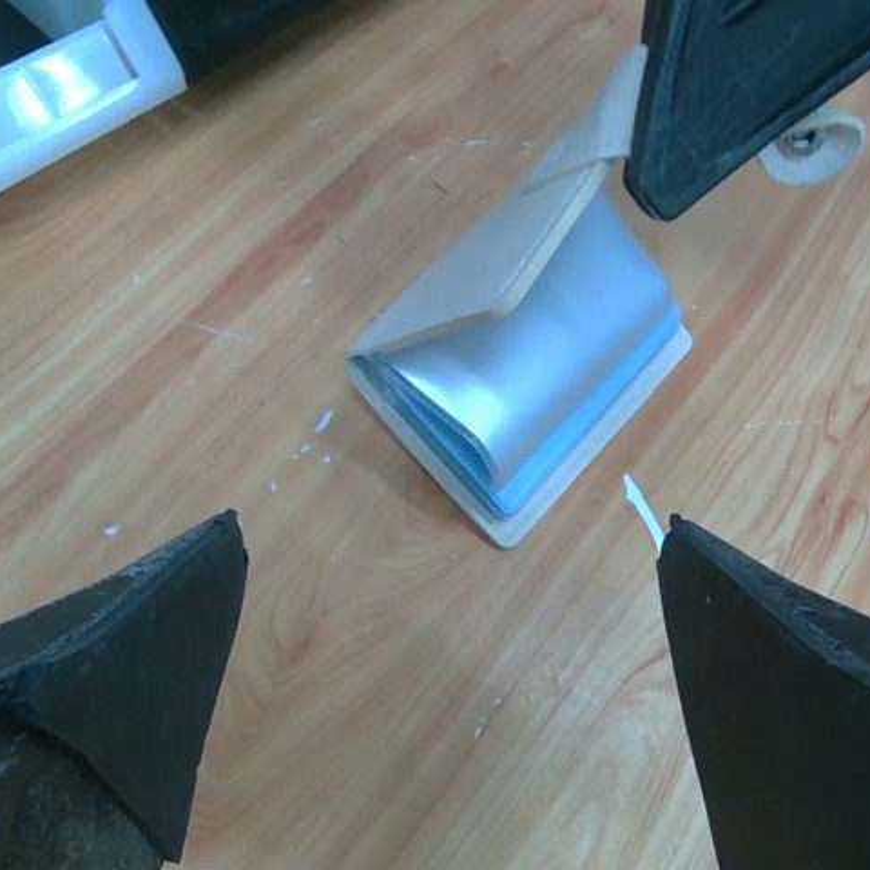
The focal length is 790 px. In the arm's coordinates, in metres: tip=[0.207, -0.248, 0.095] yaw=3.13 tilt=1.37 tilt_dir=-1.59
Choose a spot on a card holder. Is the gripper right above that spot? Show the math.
Card holder: at (517, 352)
Where the gripper would land: (434, 638)
Offset right in the image ≈ 0.018 m
Offset up in the image ≈ 0.062 m
Image right, in the arm's axes = (cos(yaw), sin(yaw)) = (cos(3.13), sin(3.13)) = (-1.000, 0.012)
Image up, in the arm's axes = (-sin(yaw), cos(yaw)) = (-0.012, -1.000)
Move = offset right · image right + offset up · image up = 0.018 · (-1.000, 0.012) + 0.062 · (-0.012, -1.000) = (-0.019, -0.062) m
Goal = tip + move = (0.207, -0.248) + (-0.019, -0.062) = (0.188, -0.310) m
Distance to move = √((-0.019)² + (-0.062)²) = 0.065 m
Lined up (within 0.02 m)? 0.065 ≥ 0.02, so no
